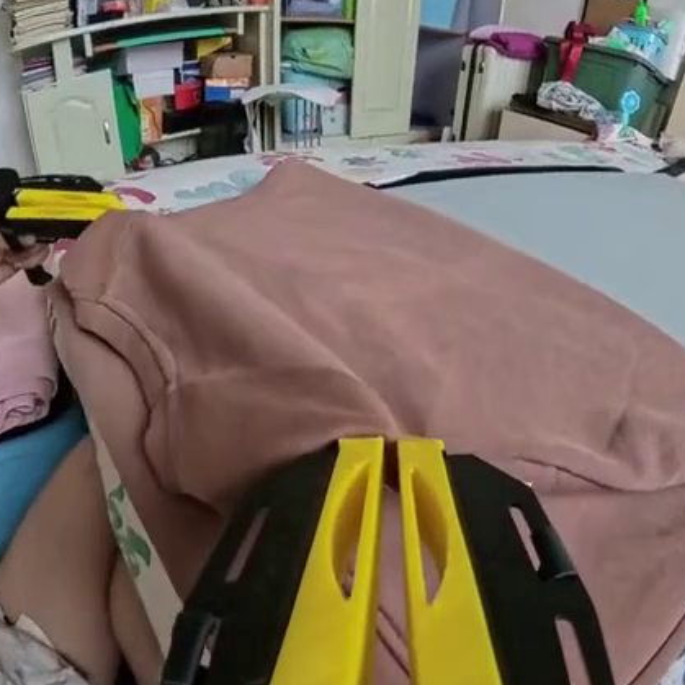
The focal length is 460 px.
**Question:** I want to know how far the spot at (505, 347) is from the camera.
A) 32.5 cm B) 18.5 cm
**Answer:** A) 32.5 cm

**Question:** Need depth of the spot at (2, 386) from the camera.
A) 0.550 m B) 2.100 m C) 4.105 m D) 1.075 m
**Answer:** A) 0.550 m

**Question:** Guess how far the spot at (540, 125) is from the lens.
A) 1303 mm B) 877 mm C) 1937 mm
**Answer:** C) 1937 mm

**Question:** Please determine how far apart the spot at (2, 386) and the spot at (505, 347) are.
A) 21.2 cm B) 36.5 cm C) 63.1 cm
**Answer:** C) 63.1 cm

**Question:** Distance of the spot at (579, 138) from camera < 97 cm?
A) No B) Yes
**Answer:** A) No

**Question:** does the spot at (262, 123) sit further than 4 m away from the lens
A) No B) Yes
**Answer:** A) No

